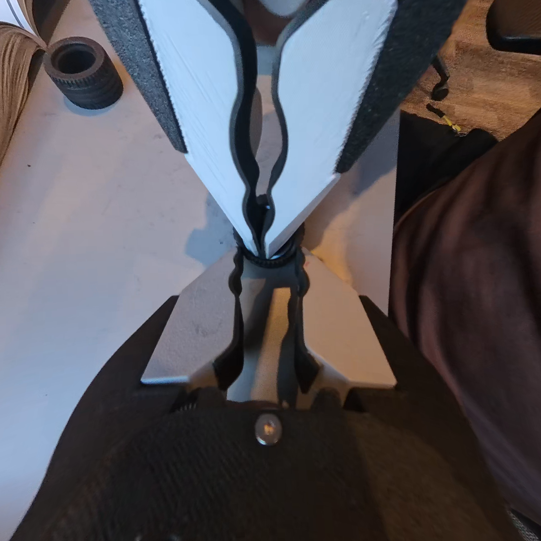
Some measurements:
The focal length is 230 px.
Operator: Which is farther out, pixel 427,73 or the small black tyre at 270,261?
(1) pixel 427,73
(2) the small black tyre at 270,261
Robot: 1
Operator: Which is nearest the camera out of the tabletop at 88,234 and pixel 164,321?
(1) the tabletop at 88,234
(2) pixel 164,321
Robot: 2
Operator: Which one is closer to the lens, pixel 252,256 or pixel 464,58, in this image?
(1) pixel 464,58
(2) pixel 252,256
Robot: 2
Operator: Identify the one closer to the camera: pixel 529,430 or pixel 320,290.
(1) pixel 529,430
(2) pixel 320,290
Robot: 2
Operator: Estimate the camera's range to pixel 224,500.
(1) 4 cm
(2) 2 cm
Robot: 1
